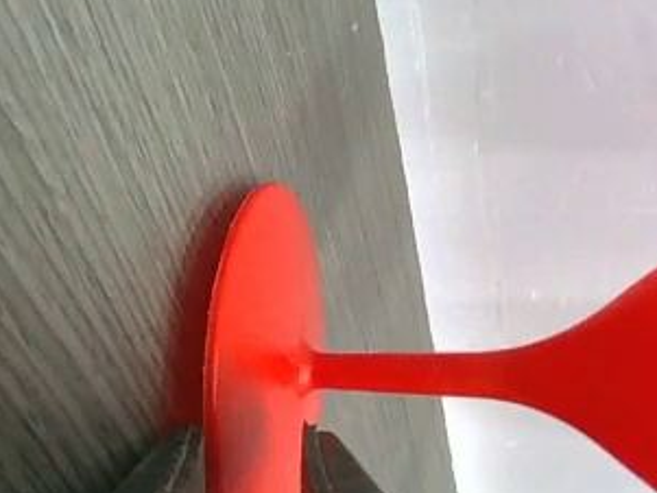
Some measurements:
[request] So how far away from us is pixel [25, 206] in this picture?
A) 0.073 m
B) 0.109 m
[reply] B) 0.109 m
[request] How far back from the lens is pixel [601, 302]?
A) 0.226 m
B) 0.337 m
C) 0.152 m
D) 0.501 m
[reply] B) 0.337 m
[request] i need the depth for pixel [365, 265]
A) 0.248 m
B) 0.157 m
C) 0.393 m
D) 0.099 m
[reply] A) 0.248 m
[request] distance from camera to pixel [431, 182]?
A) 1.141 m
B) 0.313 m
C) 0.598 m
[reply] B) 0.313 m
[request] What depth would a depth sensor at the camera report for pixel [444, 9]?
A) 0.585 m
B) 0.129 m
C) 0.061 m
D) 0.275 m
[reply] D) 0.275 m
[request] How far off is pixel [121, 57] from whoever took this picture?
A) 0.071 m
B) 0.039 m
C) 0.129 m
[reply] C) 0.129 m
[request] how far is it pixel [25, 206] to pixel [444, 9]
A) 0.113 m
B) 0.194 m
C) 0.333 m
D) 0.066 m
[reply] B) 0.194 m
